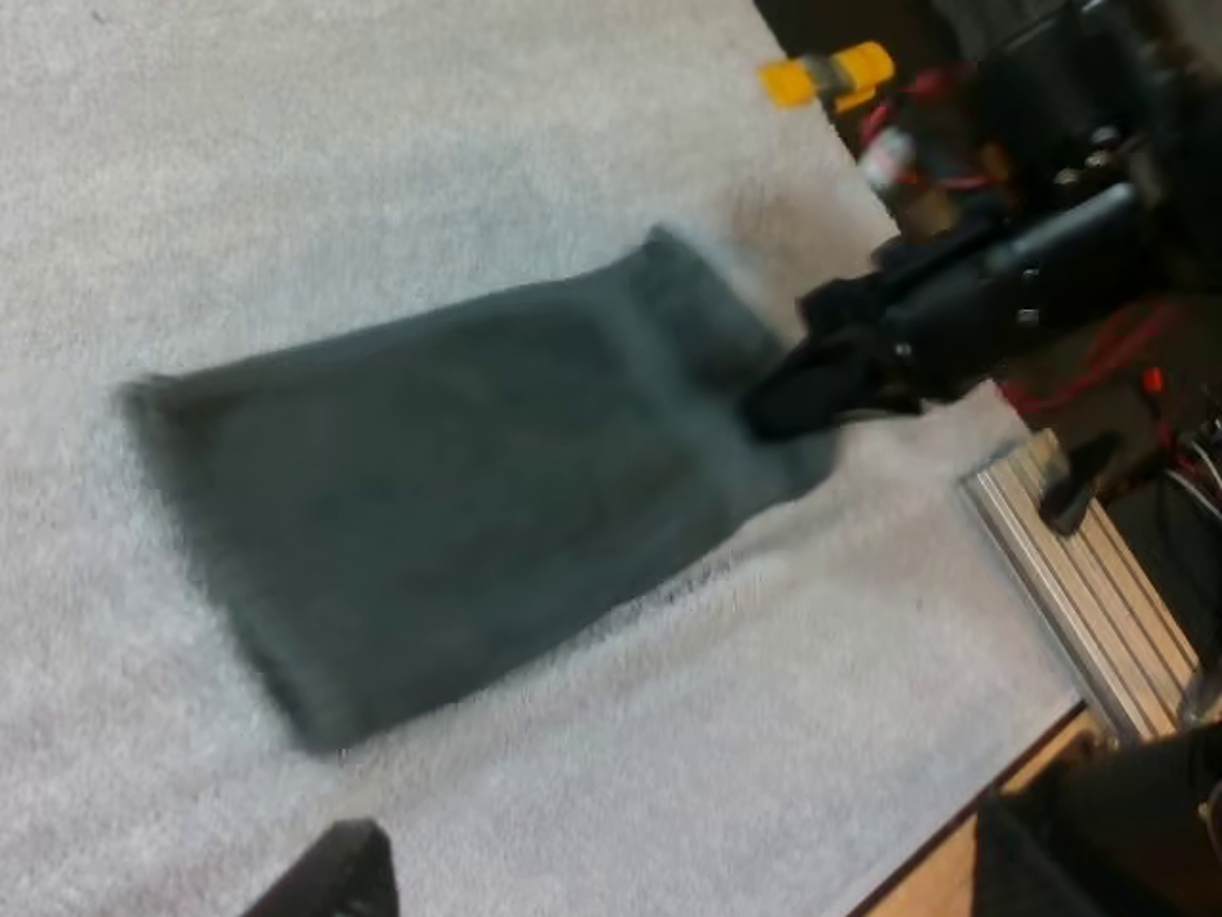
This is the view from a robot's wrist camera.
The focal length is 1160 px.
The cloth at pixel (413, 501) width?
about 142 mm
